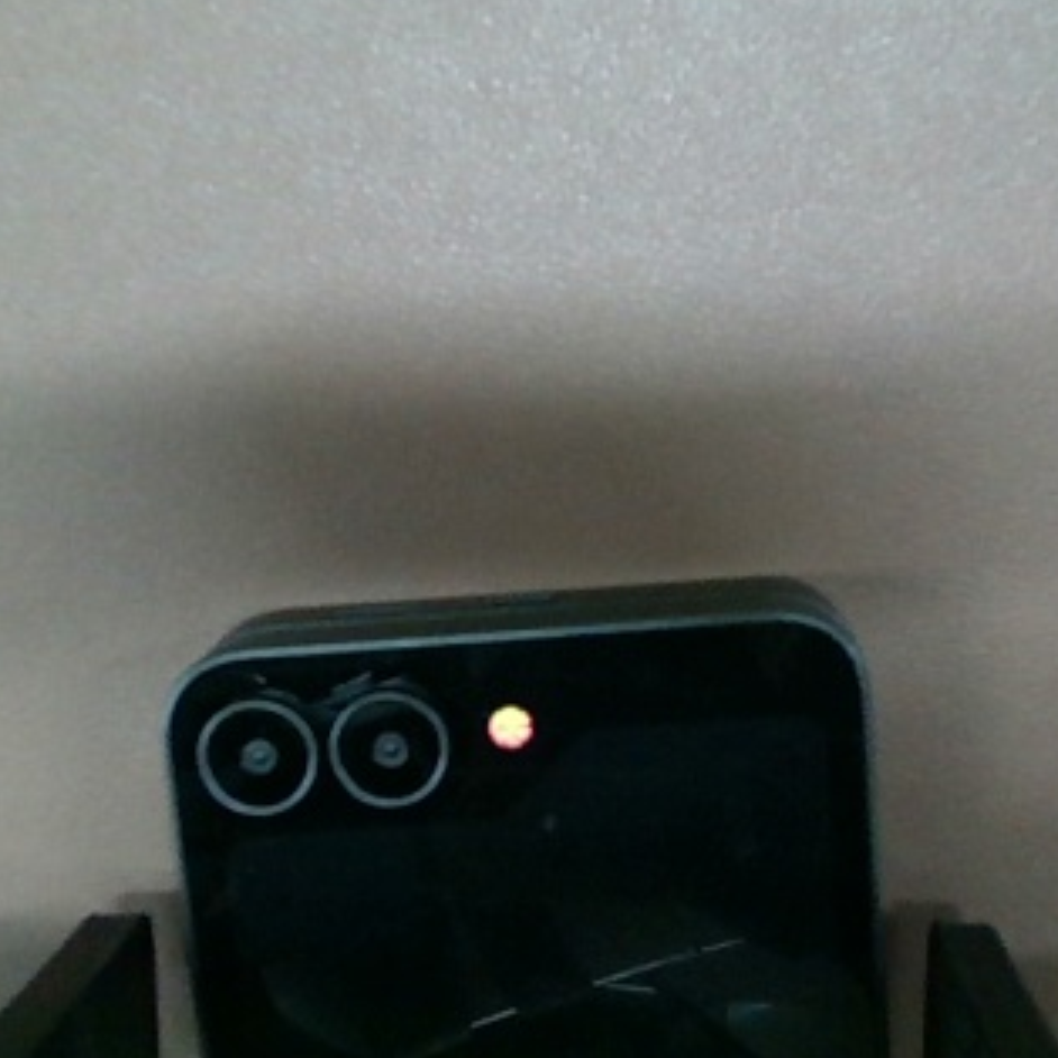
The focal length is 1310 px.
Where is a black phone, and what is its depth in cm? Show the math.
Pixel: (530, 881)
Edges: (193, 947), (876, 911)
Apparent span = √((876 - 193)² + (947 - 911)²) = 684 px
Real span ≈ 6.9 cm
Depth = focal length × real span / apparent span = 1310 × 6.9 / 684 = 13.2 cm
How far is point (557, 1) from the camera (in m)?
0.132
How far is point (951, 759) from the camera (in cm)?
14.4
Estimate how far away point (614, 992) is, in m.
0.132
